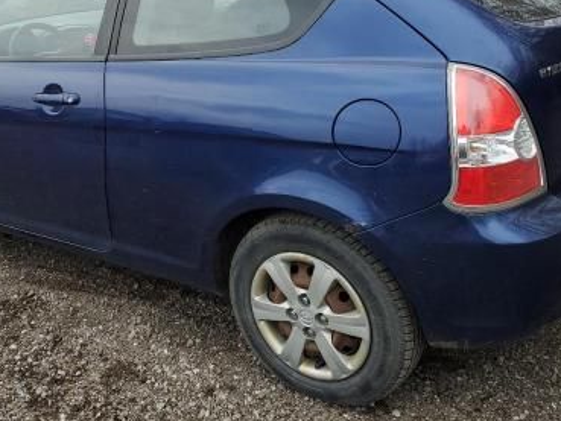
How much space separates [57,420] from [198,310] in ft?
2.83

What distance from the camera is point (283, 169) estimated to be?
7.86 ft

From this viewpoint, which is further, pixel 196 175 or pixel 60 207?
pixel 60 207

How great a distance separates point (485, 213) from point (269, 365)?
101cm

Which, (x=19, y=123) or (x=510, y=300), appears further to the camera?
(x=19, y=123)

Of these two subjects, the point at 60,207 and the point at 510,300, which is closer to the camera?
the point at 510,300

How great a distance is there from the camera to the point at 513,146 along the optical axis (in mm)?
2173

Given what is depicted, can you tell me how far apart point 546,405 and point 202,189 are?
1352 mm

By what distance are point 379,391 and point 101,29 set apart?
167 cm

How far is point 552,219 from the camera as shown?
2.25 metres

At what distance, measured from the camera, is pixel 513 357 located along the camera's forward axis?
292 cm

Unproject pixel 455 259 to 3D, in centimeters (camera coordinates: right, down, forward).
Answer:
(49, 14, 224)

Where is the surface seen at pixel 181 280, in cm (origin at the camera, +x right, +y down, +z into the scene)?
(-38, 27, 292)

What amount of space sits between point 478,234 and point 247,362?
1.14 m

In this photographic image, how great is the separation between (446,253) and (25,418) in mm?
1570

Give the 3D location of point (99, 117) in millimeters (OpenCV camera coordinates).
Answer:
(-677, -347, 2774)

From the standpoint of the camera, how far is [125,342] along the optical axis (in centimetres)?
311

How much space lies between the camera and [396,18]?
7.47ft

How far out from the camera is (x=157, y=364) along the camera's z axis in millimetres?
2970

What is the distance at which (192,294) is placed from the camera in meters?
3.48

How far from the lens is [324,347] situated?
8.51 feet
